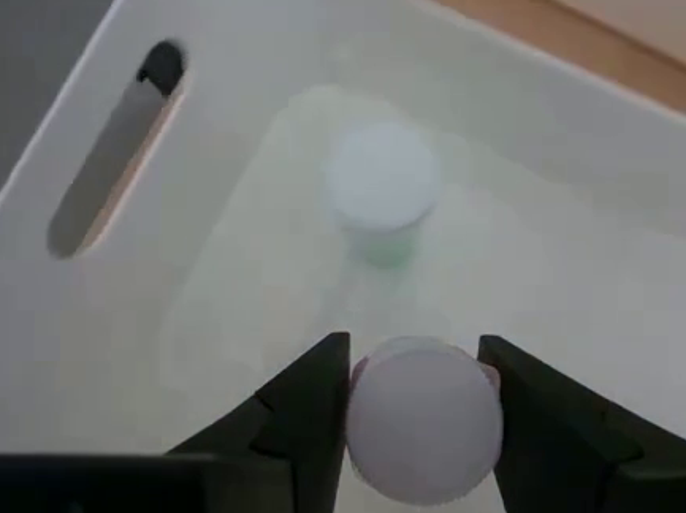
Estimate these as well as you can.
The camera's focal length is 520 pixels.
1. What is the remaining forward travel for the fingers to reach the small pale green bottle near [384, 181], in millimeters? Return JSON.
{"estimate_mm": 16}
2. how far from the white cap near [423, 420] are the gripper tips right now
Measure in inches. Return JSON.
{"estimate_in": 1.0}
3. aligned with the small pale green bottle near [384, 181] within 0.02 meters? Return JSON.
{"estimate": false}
